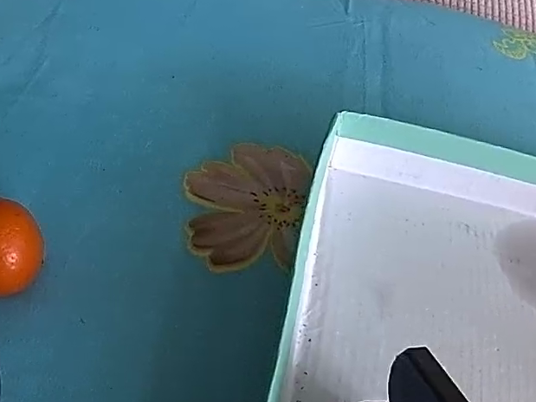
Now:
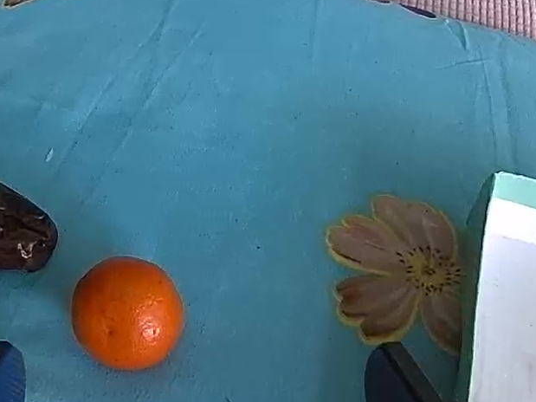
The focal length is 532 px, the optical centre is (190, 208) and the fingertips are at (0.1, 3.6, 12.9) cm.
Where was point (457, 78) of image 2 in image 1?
[332, 39]
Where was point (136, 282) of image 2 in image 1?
out of view
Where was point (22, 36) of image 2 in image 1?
out of view
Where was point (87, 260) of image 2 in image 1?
out of view
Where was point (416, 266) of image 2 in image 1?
[270, 204]
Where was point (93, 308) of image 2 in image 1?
out of view
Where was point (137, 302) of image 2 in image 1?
out of view
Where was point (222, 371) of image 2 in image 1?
[78, 296]
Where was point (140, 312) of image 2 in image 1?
[0, 240]
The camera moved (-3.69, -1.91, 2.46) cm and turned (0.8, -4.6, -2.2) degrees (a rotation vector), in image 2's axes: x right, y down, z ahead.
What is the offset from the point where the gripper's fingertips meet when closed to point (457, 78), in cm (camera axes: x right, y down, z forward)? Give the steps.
Same point in image 1: (332, 39)
Lens distortion: too large to triangulate
Estimated depth: about 26.0 cm
Right of the camera: about 14.7 cm
Down from the camera: about -7.2 cm
Offset = (right, down, depth) - fingertips = (14.7, -7.2, 26.0) - (0.1, 3.6, 12.9) = (14.6, -10.8, 13.1) cm
Between the fingers? no
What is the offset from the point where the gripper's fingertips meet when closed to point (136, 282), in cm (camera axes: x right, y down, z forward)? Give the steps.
Same point in image 1: out of view, so can't triangulate
Estimated depth: about 15.6 cm
Right of the camera = (x - centre x) * depth / focal length = (136 - 190) * 15.6 / 532 = -1.6 cm
Down from the camera = (y - centre y) * depth / focal length = (282 - 208) * 15.6 / 532 = 2.2 cm
Offset = (right, down, depth) - fingertips = (-1.6, 2.2, 15.6) - (0.1, 3.6, 12.9) = (-1.7, -1.4, 2.7) cm
Between the fingers? no
